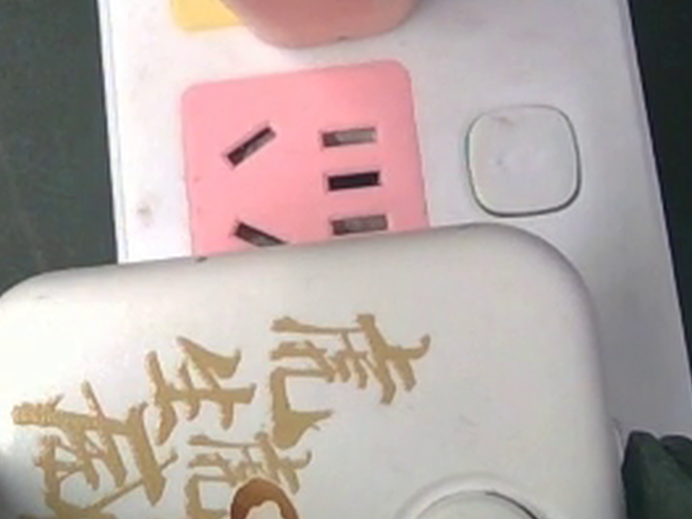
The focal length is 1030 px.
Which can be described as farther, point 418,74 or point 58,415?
point 418,74

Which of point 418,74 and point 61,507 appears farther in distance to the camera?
point 418,74

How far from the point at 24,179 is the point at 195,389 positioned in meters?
0.10

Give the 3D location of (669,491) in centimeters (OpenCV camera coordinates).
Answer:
(2.7, 1.9, 9.1)

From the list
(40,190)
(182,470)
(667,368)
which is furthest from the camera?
(40,190)

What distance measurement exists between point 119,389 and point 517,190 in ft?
0.24

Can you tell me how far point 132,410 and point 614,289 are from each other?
80 millimetres

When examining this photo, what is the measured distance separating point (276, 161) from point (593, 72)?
4.7 centimetres

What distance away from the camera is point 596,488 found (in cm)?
8.8

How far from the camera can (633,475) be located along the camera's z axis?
0.10m

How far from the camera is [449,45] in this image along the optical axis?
0.15 meters

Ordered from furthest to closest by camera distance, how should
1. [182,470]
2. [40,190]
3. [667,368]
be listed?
[40,190]
[667,368]
[182,470]

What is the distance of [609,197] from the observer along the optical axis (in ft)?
0.48

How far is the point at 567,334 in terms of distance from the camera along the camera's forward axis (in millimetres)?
88

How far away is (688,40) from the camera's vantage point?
0.573ft

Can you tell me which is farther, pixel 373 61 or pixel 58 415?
pixel 373 61

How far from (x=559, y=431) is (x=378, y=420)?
1.5 cm

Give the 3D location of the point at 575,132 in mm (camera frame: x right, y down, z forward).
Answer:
(32, -18, 146)

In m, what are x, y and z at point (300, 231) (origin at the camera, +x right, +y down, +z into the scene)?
(-0.007, -0.004, 0.146)

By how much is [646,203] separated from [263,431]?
0.08 m

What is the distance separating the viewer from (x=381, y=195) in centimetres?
14.6

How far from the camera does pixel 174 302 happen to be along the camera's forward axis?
8.9 cm

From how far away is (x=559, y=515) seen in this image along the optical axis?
8.7 centimetres
